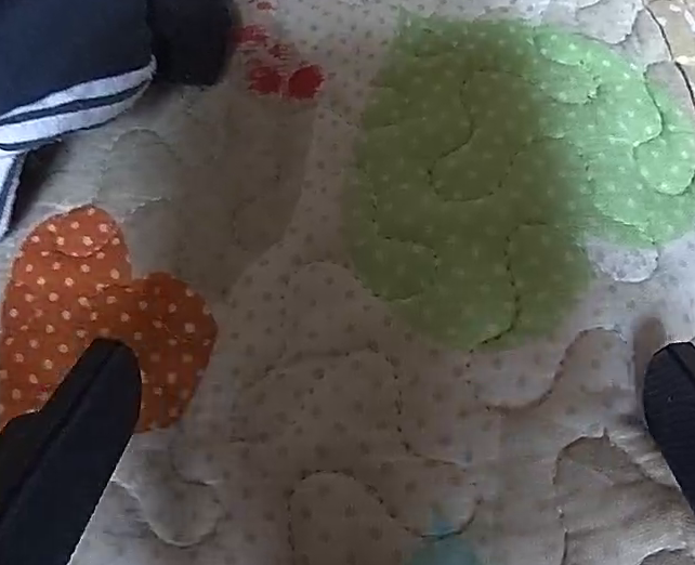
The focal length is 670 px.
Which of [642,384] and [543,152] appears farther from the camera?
[543,152]

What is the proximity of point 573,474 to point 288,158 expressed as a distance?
93mm

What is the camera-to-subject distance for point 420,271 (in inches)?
5.11

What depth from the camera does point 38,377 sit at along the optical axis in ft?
0.450

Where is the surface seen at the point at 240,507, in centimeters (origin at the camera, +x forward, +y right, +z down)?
(11.4, -1.9, 4.1)

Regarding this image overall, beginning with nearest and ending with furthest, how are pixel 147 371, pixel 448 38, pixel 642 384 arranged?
1. pixel 642 384
2. pixel 147 371
3. pixel 448 38

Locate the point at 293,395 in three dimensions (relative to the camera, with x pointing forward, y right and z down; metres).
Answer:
(0.123, -0.010, 0.021)

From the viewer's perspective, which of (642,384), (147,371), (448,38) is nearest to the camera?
(642,384)

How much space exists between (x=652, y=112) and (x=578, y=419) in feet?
0.247

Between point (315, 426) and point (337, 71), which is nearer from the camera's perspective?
point (315, 426)

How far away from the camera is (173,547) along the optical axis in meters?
0.113

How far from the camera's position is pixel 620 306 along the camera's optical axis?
0.387 feet

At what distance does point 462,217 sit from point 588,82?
4.8cm

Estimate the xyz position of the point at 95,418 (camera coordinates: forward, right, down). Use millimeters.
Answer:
(97, -39, 22)

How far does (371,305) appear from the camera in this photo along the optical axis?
0.420ft

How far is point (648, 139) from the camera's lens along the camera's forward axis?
0.135m

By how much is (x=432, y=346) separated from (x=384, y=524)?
0.034 m

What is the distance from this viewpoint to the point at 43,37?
0.419 feet

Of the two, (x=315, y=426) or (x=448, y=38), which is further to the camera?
(x=448, y=38)

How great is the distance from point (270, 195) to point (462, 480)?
76mm

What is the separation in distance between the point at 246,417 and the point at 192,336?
22 millimetres

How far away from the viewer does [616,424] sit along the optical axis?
10.7 centimetres

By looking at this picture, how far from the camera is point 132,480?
121mm
